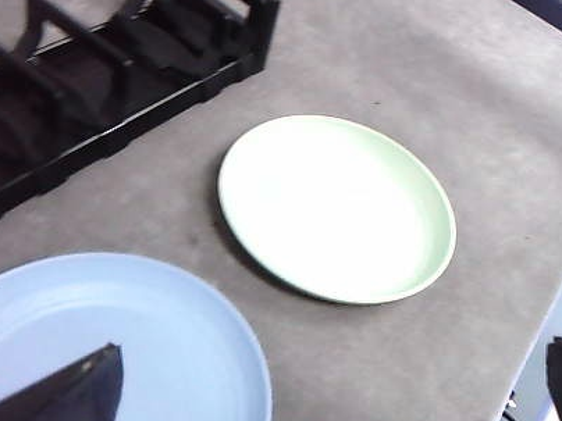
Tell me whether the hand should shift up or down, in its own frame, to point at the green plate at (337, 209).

down

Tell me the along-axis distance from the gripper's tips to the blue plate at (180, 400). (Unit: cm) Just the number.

23

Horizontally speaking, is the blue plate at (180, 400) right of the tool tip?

No.

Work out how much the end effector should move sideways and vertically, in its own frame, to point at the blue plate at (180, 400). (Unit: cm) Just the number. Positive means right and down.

(-10, 16)

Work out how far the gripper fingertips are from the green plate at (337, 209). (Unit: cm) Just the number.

42

